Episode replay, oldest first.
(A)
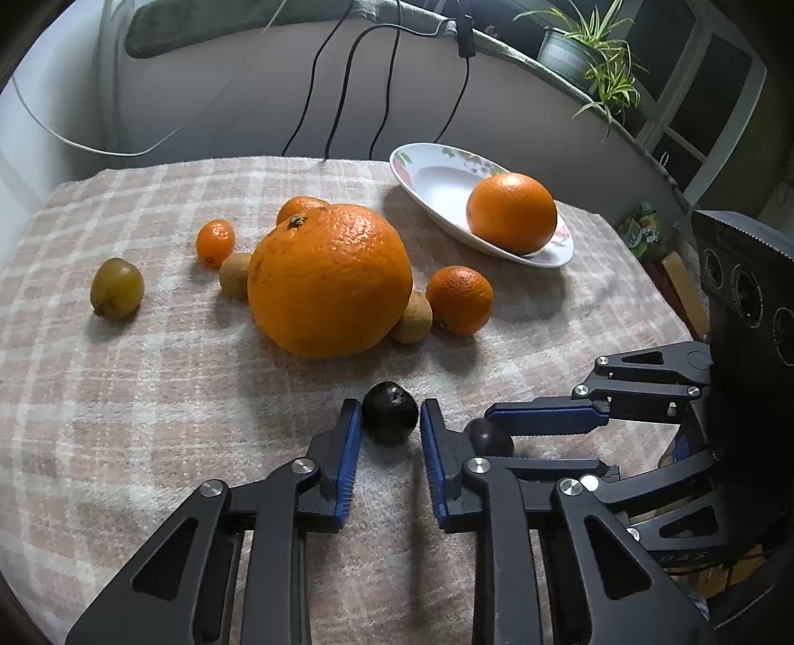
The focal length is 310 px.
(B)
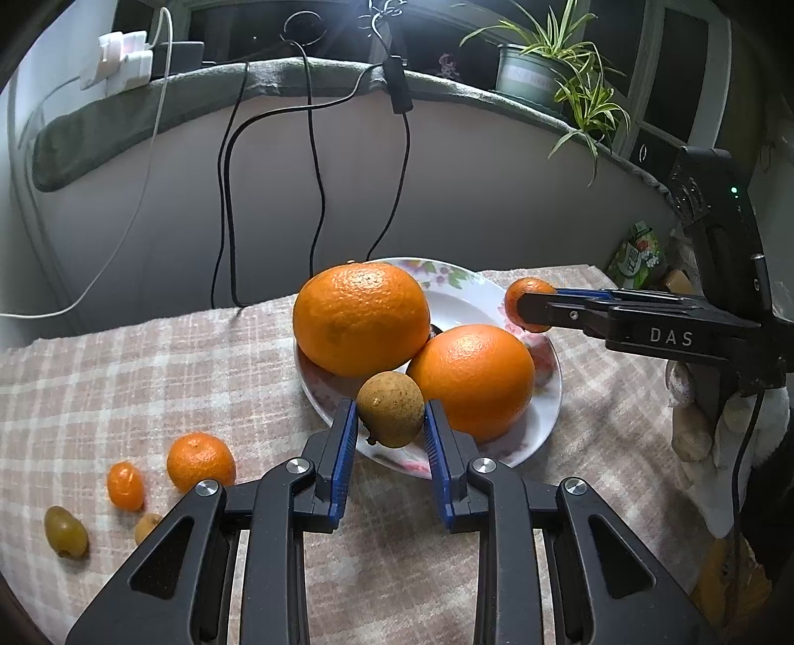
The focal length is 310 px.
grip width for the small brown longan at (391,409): 25 millimeters.
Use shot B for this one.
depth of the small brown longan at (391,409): 108 millimeters.
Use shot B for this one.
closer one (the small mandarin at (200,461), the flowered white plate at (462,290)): The small mandarin.
